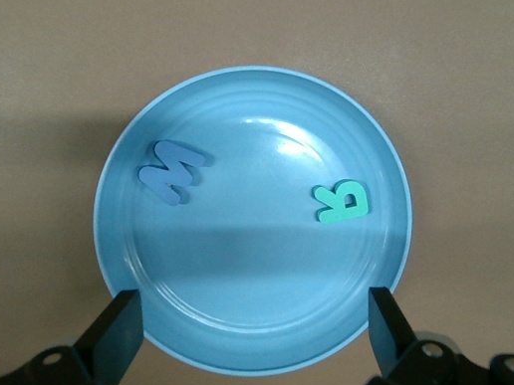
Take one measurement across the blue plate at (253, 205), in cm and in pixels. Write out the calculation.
True size ~ 19.4 cm
Edge pixels: (157, 98), (350, 341)
Apparent size = sqrt((350 - 157)**2 + (341 - 98)**2) = 310 px
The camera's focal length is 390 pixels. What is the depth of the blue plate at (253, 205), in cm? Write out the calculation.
Depth = focal length * true size / apparent size = 390 * 19.4 / 310 = 24.4 cm
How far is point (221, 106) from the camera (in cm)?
24.6
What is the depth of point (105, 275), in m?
0.23
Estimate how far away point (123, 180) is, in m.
0.24
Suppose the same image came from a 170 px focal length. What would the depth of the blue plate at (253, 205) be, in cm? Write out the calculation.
Depth = focal length * true size / apparent size = 170 * 19.4 / 310 = 10.6 cm
